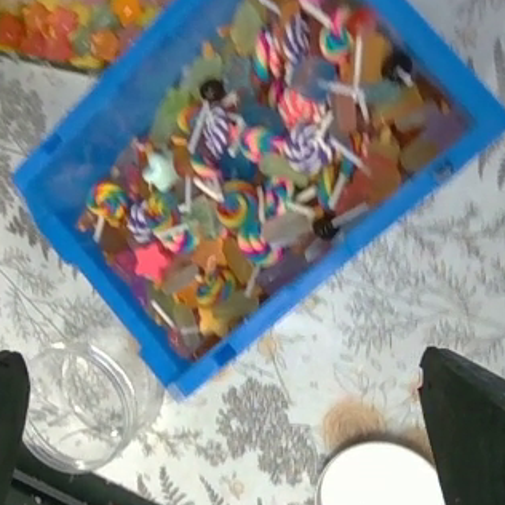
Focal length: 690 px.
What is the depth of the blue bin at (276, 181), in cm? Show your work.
True size ≈ 14.9 cm
Endpoints: (145, 31), (347, 262)
Apparent size = √((347 - 145)² + (262 - 31)²) = 307 px
Depth = focal length · true size / apparent size = 690 · 14.9 / 307 = 33.5 cm
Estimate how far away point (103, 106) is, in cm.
35.0
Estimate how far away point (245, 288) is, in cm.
39.7
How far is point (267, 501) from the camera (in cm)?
47.2
